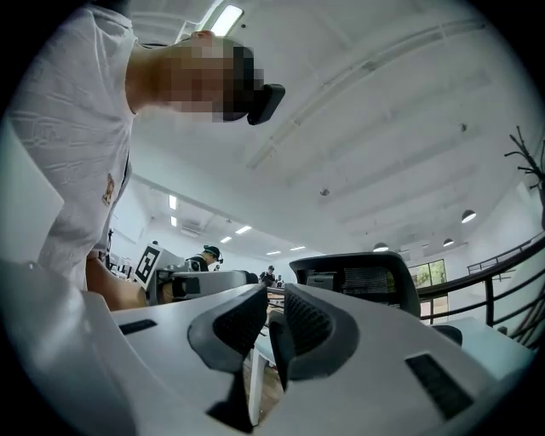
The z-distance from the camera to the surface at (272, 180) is 3.53 m.
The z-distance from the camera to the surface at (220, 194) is 2.79 m.
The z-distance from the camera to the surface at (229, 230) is 5.71 m.
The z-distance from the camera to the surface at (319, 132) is 2.22 m.
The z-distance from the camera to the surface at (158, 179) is 2.04 m.
